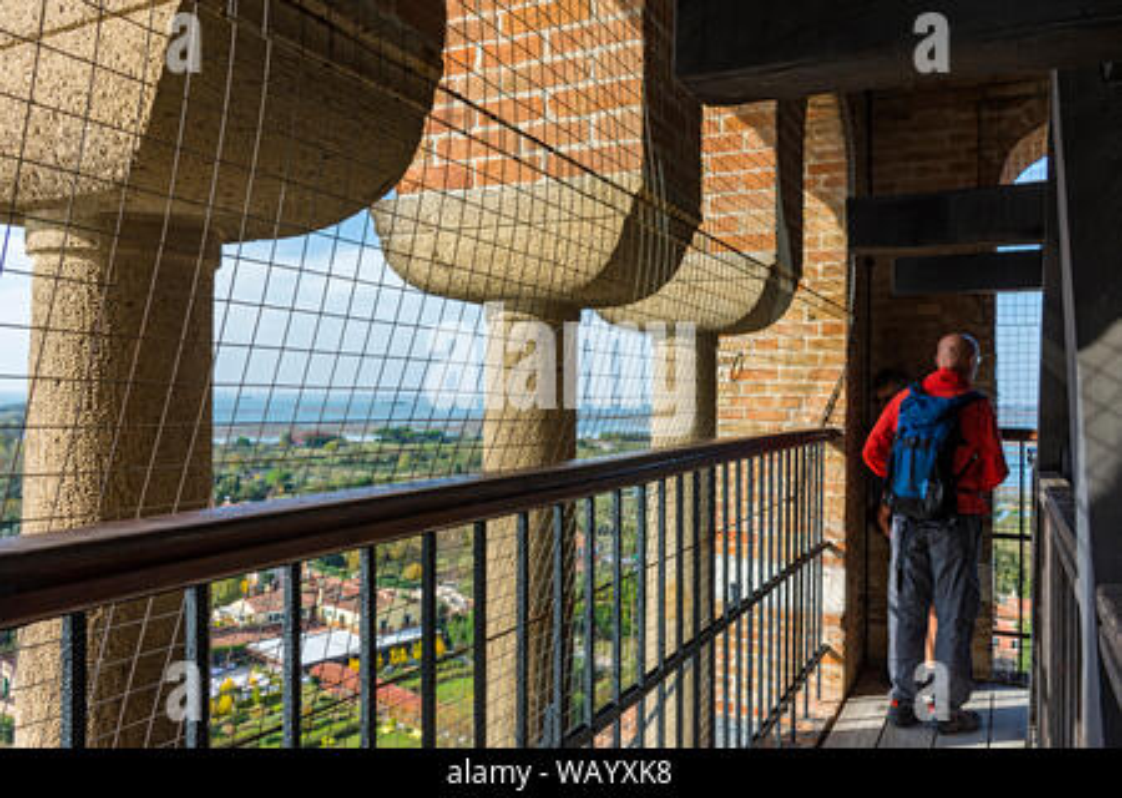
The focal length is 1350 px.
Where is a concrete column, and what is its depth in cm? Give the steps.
Pixel: (115, 442)
Edges: (100, 741), (125, 218)
Span in the image = √((125 − 100)² + (741 − 218)²) = 524 px
Actual span ≈ 123.1 cm
Distance = focal length × actual span ÷ span in the image = 1350 × 123.1 ÷ 524 = 317.1 cm
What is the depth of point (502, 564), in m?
4.355
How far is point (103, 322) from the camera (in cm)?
317.6
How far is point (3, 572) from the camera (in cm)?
256.9
